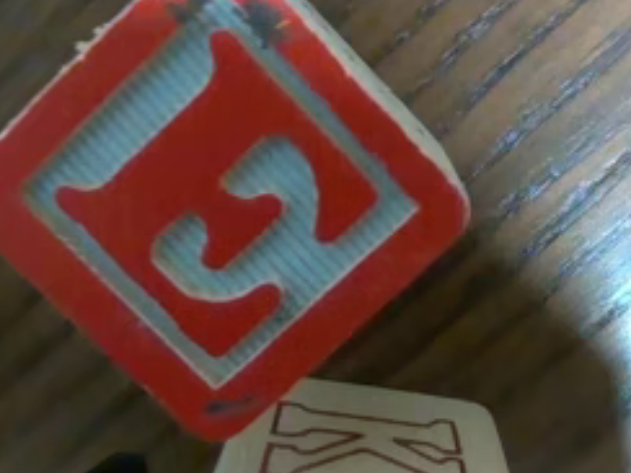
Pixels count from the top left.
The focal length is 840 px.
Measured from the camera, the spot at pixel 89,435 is 10.6 cm away.
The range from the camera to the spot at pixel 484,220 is 9.6 cm.
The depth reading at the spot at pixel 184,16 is 6.4 cm.
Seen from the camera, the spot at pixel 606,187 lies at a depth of 9.4 cm.
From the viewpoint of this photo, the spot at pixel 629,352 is 9.9 cm away.
